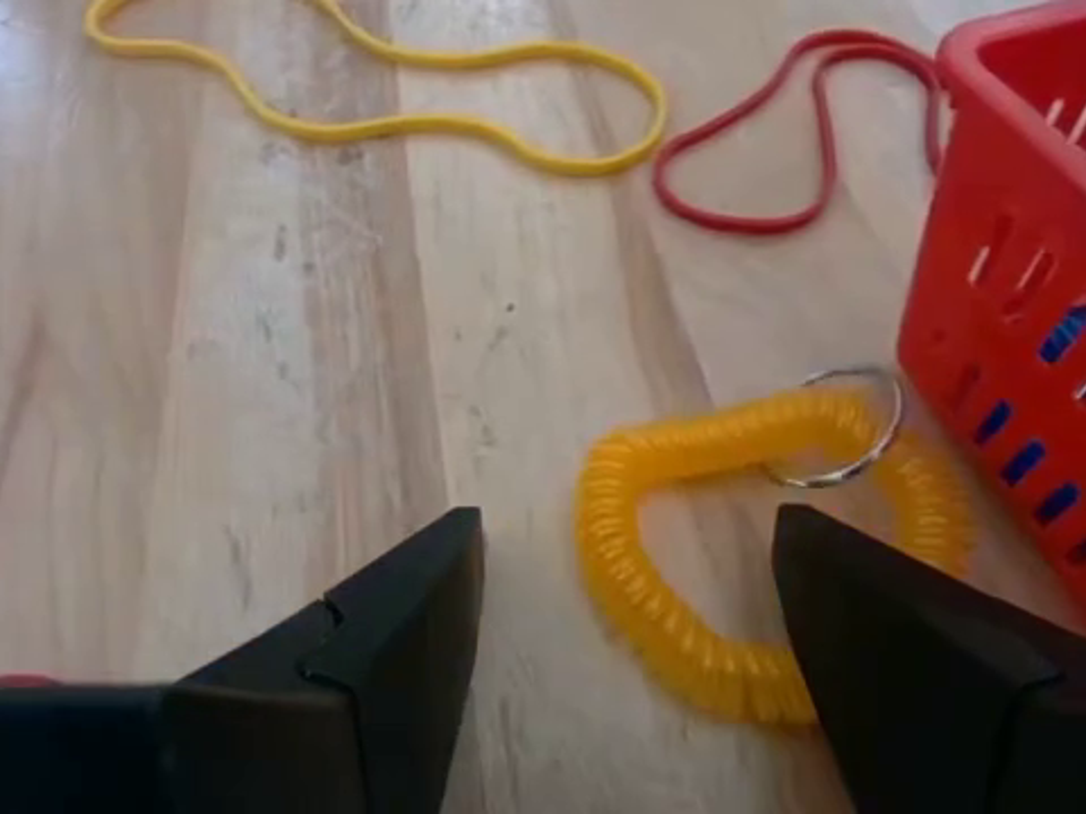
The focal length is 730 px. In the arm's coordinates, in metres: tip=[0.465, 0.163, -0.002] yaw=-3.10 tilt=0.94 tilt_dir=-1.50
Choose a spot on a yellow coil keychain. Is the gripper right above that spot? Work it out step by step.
Yellow coil keychain: at (734, 577)
Going straight down, the gripper lands at: (626, 534)
Gap right in the picture ≈ 0.015 m
Gap up in the picture ≈ -0.008 m
Picture right, in the arm's axes = (cos(yaw), sin(yaw)) = (cos(-3.10), sin(-3.10)) = (-0.999, -0.042)
Picture up, in the arm's axes = (-sin(yaw), cos(yaw)) = (0.042, -0.999)
Move = gap right · picture right + gap up · picture up = 0.015 · (-0.999, -0.042) + (-0.008) · (0.042, -0.999) = (-0.015, 0.007) m
Goal = tip + move = (0.465, 0.163) + (-0.015, 0.007) = (0.450, 0.170) m
Length of the move = √((-0.015)² + 0.007²) = 0.017 m
Lined up (within 0.02 m)? 0.017 < 0.02, so yes
